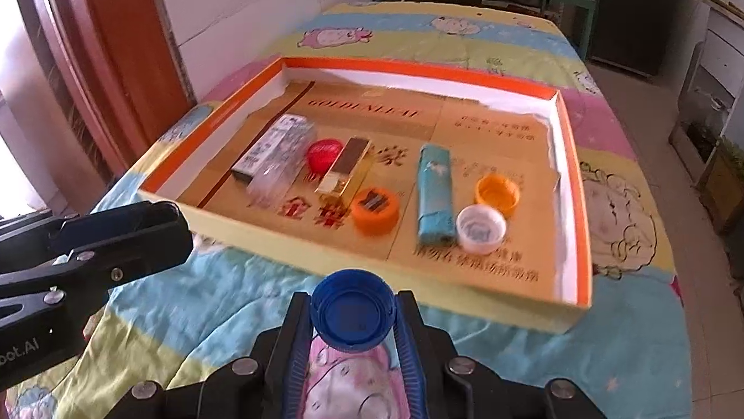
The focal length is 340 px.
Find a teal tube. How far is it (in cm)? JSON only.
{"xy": [434, 192], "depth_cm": 21.1}
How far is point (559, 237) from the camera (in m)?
0.193
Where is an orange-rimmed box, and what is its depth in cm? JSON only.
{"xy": [577, 181], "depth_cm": 18.6}
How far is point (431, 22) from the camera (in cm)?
51.3
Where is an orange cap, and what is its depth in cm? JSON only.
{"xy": [373, 210], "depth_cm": 20.7}
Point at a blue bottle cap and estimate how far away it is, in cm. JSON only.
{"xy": [353, 314], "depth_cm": 11.6}
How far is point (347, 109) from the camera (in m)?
0.314
